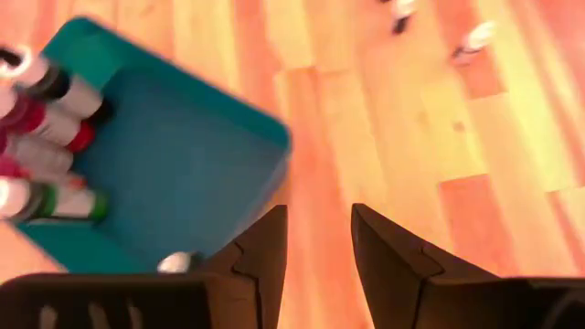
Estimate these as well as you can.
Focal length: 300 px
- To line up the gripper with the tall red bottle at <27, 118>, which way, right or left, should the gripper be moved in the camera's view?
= left
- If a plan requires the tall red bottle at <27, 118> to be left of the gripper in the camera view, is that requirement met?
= yes
